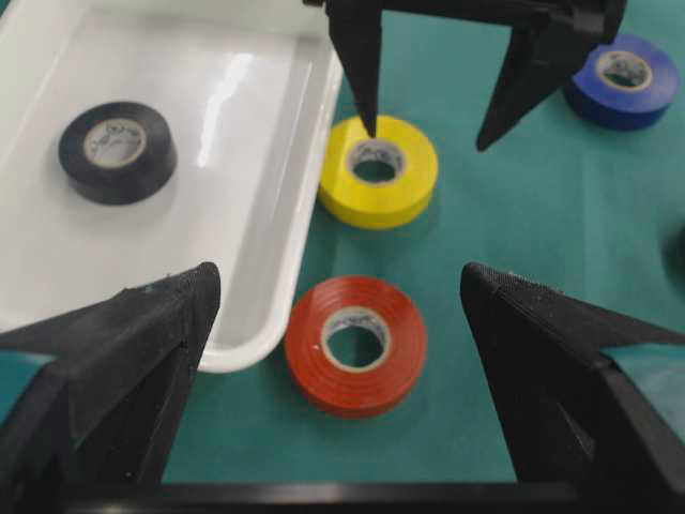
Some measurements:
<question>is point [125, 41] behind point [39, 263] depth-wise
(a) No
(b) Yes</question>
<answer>b</answer>
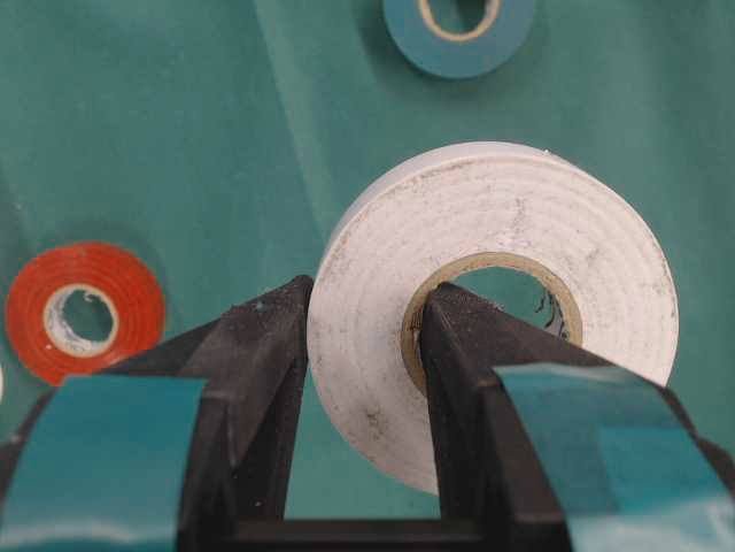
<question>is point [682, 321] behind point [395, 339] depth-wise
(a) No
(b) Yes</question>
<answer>b</answer>
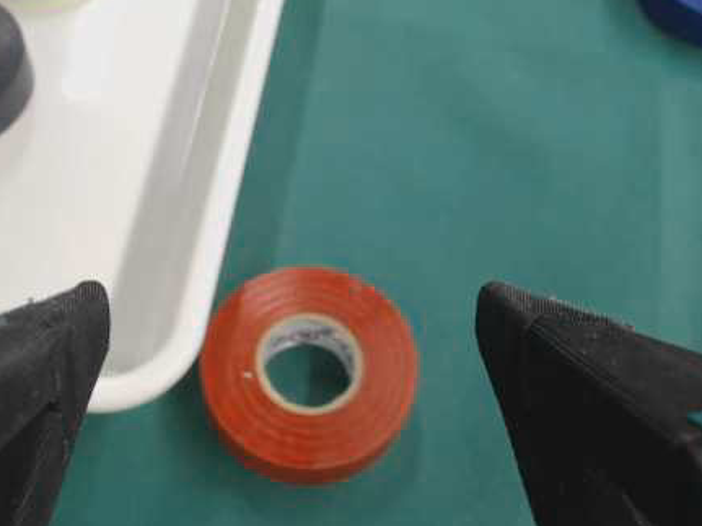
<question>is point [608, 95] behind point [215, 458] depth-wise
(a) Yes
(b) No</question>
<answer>a</answer>
